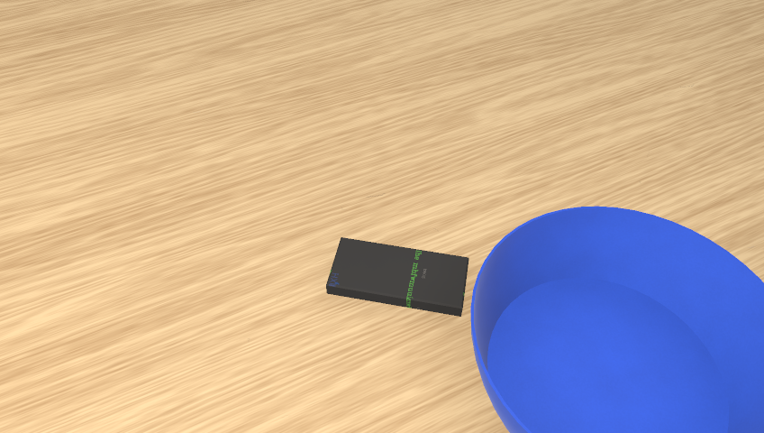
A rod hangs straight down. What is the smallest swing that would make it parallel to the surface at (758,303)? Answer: Around 11 degrees.
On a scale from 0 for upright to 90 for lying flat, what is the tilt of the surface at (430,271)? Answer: Around 90 degrees.
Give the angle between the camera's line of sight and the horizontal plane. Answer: Around 49 degrees.
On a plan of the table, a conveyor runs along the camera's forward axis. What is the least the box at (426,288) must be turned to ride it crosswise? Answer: Around 11 degrees.
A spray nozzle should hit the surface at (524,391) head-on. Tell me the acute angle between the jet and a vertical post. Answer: Around 0 degrees.
